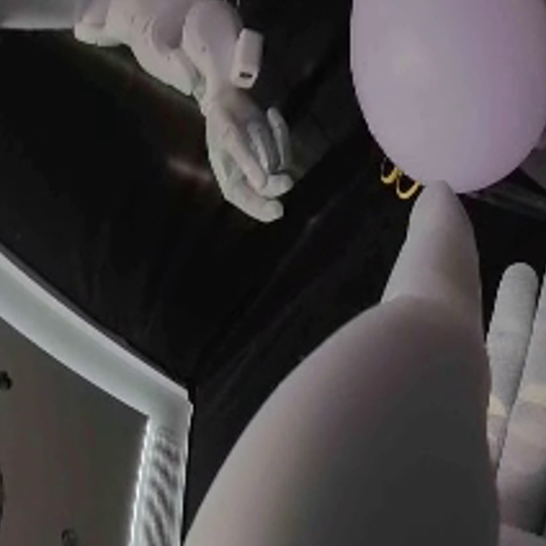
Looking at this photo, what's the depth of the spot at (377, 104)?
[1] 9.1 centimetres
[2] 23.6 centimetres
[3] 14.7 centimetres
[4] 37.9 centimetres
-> 2
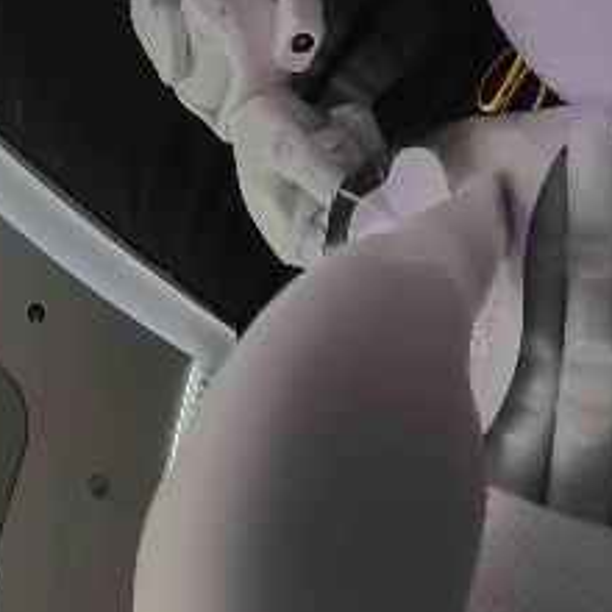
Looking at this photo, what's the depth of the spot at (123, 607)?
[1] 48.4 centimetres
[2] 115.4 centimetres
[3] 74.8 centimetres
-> 2
